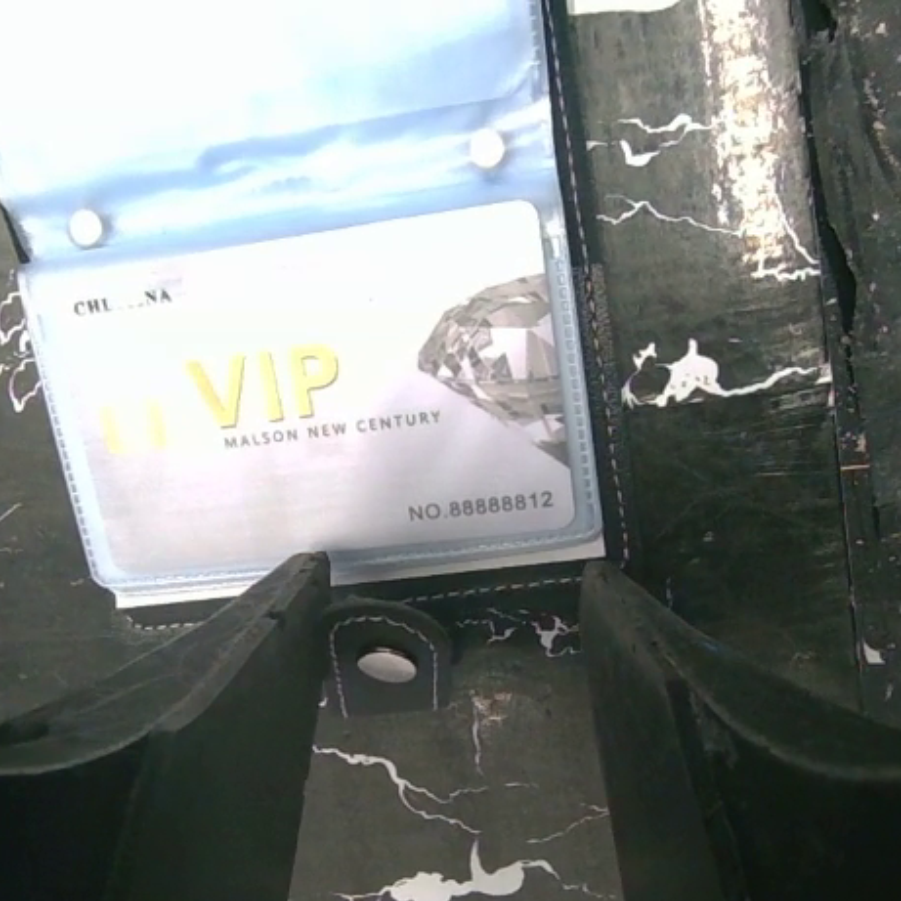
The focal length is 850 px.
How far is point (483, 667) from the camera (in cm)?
16.4
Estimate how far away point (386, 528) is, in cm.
14.9
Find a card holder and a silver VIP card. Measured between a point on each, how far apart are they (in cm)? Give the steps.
Card holder: pixel (280, 184), depth ≈ 13.7 cm
Silver VIP card: pixel (315, 386), depth ≈ 14.3 cm
Difference across the image ≈ 3.2 cm
Depth difference = 14.3 - 13.7 = 0.6 cm
Distance = √(difference across the image² + depth difference²) = √(3.2² + 0.6²) = 3.3 cm
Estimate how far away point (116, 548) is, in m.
0.157
